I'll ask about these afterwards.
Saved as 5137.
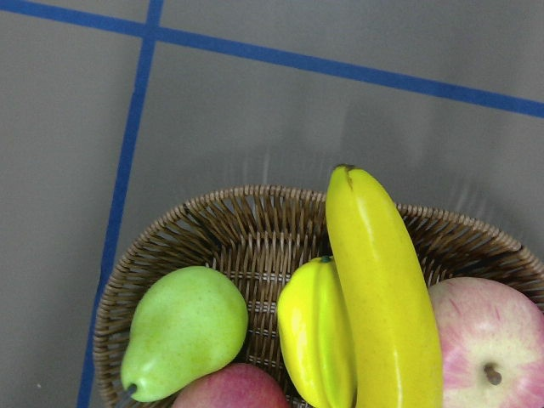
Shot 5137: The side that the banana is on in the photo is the right.
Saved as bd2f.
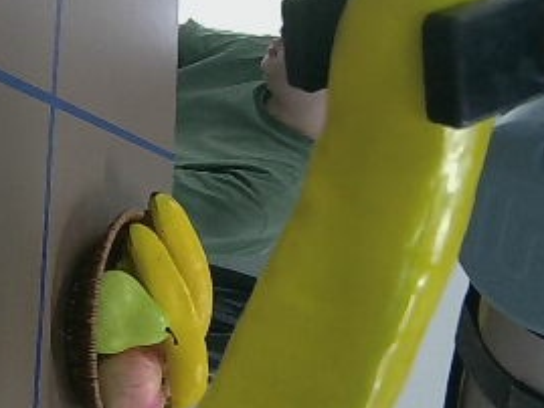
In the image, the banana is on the left.
